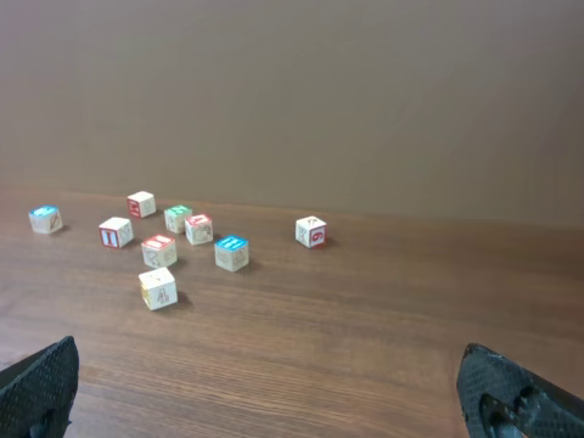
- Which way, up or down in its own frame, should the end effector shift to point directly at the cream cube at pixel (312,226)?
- Move down.
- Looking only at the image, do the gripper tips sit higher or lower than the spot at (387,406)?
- The gripper tips are higher in the image.
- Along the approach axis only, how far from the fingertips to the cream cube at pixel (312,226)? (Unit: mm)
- 395 millimeters.
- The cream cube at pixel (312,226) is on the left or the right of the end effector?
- Right, I think.
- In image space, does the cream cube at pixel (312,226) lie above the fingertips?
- Yes.
